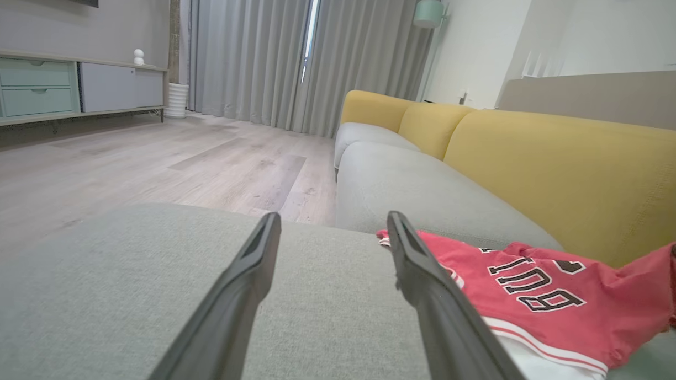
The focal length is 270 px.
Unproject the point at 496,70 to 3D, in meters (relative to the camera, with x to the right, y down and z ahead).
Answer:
(1.062, -0.802, 1.834)

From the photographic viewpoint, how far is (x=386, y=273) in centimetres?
33.9

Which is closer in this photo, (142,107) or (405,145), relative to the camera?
(405,145)

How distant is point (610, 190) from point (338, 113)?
3164 millimetres

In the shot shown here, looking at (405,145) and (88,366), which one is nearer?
(88,366)

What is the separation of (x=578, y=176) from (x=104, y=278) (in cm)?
105.5

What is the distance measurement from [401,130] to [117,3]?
2.685 meters

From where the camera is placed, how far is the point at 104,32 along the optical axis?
6.854 ft

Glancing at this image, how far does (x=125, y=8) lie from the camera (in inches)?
88.19

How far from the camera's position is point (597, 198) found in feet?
2.256

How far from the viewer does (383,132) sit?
226.6cm

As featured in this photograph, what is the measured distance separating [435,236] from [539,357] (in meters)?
0.209

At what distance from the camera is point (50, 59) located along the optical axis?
4.607 ft

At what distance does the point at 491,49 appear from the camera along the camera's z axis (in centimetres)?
194.5

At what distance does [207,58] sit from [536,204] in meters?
3.747

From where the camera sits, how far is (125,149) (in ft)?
5.455

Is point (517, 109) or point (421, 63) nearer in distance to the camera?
point (517, 109)

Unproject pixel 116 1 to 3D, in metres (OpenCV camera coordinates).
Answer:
(-1.824, -1.562, 2.128)

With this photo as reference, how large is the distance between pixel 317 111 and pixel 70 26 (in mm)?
2413

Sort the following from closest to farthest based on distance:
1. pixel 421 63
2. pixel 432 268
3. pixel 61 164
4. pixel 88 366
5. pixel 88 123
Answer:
pixel 432 268, pixel 88 366, pixel 61 164, pixel 88 123, pixel 421 63

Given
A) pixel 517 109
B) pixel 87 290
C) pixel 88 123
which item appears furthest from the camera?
pixel 88 123

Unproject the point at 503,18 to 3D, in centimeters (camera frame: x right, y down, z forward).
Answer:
(113.3, -117.5, 185.3)

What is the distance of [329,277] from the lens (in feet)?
1.019
